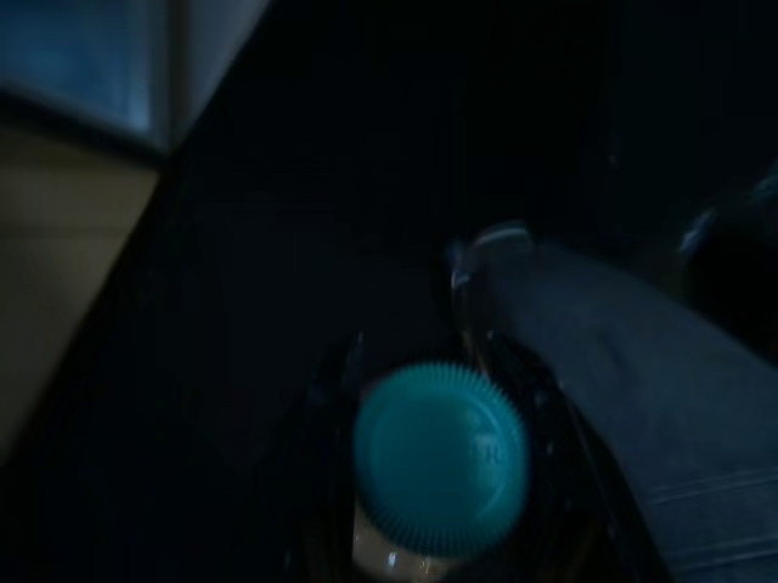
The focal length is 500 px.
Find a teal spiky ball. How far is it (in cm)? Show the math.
Location: (441, 448)
Endpoints: (441, 363), (441, 555)
Size in the image = 555 - 363 = 192 px
Real size: about 2.9 cm
Distance = focal length * real size / size in the image = 500 * 2.9 / 192 = 7.6 cm
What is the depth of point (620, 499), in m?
0.07
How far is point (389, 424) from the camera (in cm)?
7.8
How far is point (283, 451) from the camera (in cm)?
7.5
